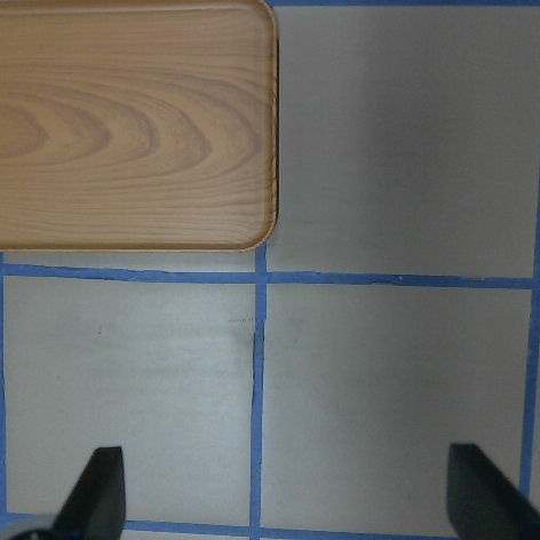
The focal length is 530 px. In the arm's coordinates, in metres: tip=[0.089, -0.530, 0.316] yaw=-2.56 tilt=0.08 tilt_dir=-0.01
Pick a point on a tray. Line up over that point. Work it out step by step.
Tray: at (104, 122)
Spot straight below the gripper: (278, 309)
Gap right in the picture ~ -0.154 m
Gap up in the picture ~ 0.167 m
Picture right, in the arm's axes = (cos(yaw), sin(yaw)) = (cos(-2.56), sin(-2.56)) = (-0.836, -0.549)
Picture up, in the arm's axes = (-sin(yaw), cos(yaw)) = (0.549, -0.836)
Move = gap right * picture right + gap up * picture up = -0.154 * (-0.836, -0.549) + 0.167 * (0.549, -0.836) = (0.220, -0.055) m
Goal = tip + move = (0.089, -0.530) + (0.220, -0.055) = (0.309, -0.585) m
Length of the move = sqrt(0.220**2 + (-0.055)**2) = 0.227 m
Lined up before the move (within 0.02 m)? 0.227 >= 0.02, so no
